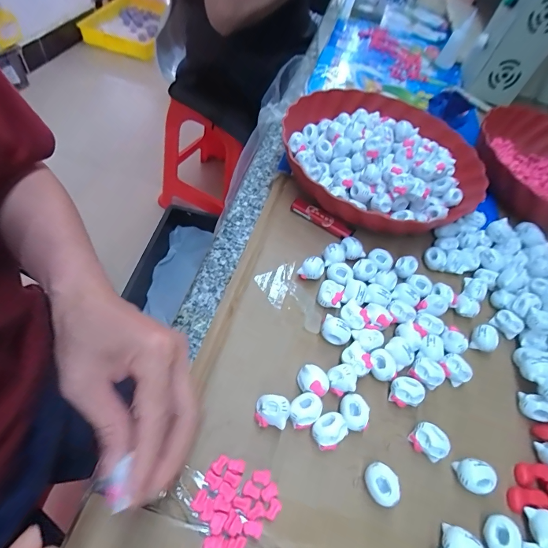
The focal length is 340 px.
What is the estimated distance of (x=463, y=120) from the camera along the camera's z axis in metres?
0.578

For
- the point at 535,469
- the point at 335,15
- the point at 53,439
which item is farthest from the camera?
the point at 335,15

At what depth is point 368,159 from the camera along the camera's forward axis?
0.366 meters

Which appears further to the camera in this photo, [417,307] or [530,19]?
[530,19]

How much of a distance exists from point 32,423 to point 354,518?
0.307 m

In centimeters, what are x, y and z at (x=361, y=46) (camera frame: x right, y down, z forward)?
(16.9, -44.0, 65.3)

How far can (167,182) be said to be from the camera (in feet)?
3.923

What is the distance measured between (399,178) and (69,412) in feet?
1.353

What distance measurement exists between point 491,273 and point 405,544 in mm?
263

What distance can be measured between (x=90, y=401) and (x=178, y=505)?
0.300ft

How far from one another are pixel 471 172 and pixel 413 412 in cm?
29.9

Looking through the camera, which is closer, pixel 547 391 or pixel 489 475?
pixel 489 475

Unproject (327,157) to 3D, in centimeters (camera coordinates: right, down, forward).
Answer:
(6.3, -13.7, 39.8)

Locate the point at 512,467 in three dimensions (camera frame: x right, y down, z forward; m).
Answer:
(0.188, 0.152, 0.266)

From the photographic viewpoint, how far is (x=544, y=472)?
10.07 inches

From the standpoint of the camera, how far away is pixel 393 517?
0.771ft

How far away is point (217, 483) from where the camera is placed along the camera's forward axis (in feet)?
0.741

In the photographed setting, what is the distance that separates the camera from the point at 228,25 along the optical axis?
666mm

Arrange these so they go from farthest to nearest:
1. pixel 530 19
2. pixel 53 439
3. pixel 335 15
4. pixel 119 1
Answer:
1. pixel 119 1
2. pixel 335 15
3. pixel 530 19
4. pixel 53 439

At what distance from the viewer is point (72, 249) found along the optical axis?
256 mm

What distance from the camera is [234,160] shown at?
0.990m

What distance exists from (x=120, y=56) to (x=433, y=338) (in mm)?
2022

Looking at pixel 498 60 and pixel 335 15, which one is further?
pixel 335 15
